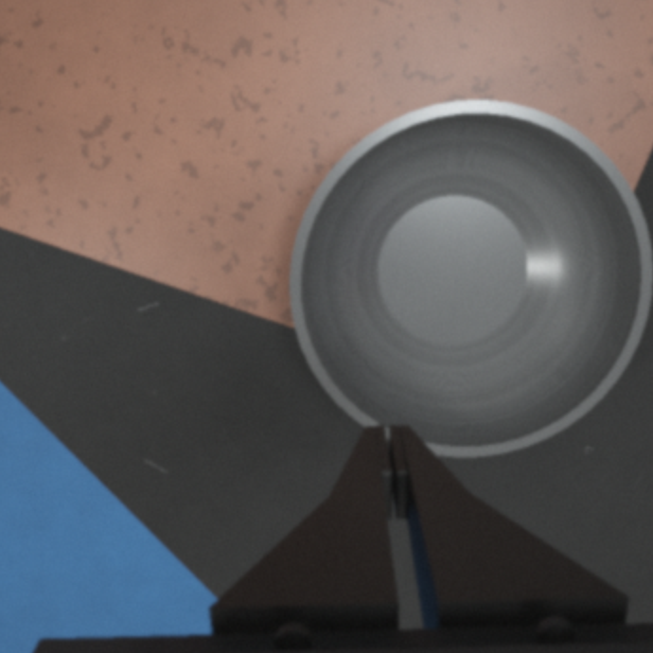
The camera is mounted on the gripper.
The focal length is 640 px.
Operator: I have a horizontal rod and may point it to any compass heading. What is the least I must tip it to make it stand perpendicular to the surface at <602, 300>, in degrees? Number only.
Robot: 32
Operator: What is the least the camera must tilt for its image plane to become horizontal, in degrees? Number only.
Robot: 14
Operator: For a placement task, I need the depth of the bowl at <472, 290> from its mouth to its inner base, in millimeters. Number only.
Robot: 46
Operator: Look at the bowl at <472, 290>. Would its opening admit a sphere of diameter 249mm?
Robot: No.
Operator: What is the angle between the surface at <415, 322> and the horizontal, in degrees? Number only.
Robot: 2
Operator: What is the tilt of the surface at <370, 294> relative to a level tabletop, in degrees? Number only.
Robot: 27
